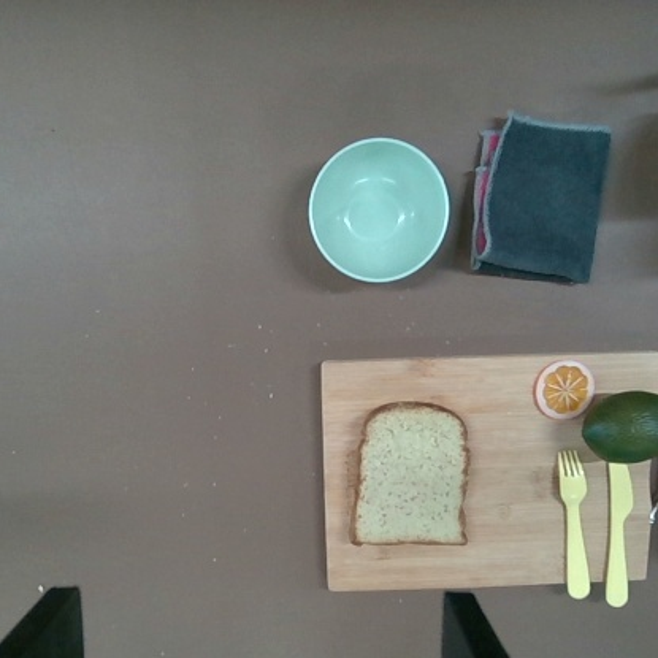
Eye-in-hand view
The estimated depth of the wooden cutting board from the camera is 24 in.
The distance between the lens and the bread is 23 in.
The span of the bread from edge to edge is 4 in.
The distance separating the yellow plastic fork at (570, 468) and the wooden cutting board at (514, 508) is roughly 3 in.
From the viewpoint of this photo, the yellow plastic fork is 23 in away.
